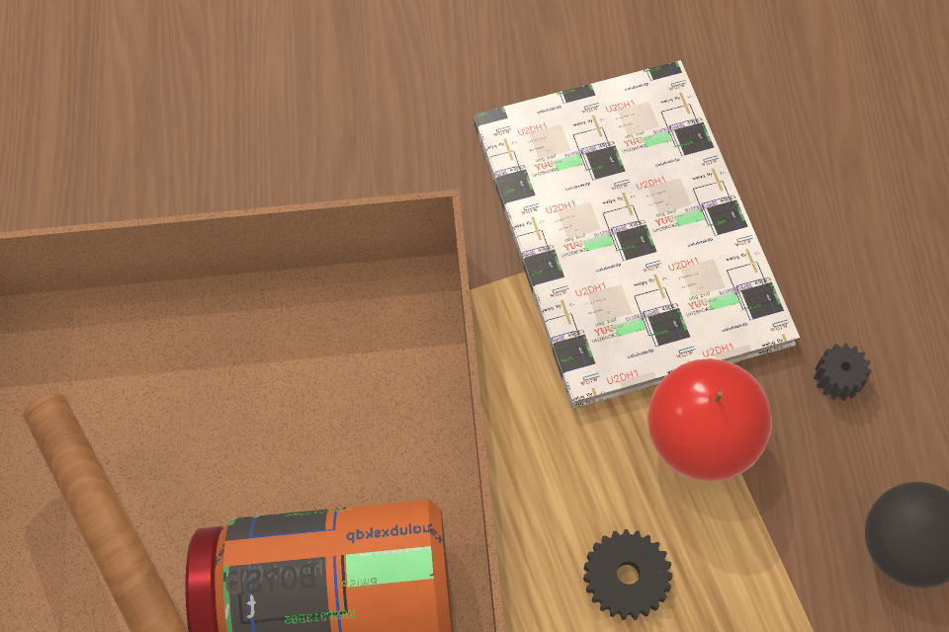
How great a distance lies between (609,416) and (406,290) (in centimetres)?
14.5

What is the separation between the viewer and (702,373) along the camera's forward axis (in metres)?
0.72

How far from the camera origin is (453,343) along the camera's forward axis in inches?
31.27

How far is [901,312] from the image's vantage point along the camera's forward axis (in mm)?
800

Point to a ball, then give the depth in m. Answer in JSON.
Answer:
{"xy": [910, 534], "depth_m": 0.691}

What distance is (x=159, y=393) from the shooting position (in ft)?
2.58

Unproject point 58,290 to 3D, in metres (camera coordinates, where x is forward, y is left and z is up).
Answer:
(0.814, 0.255, 0.015)

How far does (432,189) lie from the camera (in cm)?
84.2

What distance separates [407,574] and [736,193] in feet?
1.08

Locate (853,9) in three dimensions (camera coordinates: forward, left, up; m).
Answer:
(0.891, -0.255, 0.207)

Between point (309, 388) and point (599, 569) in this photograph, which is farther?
point (309, 388)

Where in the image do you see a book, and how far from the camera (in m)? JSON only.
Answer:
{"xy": [631, 233], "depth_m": 0.811}

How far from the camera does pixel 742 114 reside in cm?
86.0

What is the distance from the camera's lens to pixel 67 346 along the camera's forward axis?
0.80 m

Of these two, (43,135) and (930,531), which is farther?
(43,135)

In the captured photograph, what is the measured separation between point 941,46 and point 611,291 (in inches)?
11.50

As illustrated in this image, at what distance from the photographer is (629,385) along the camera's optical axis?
771mm

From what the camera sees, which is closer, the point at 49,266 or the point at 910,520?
the point at 910,520

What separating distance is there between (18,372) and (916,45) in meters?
0.61
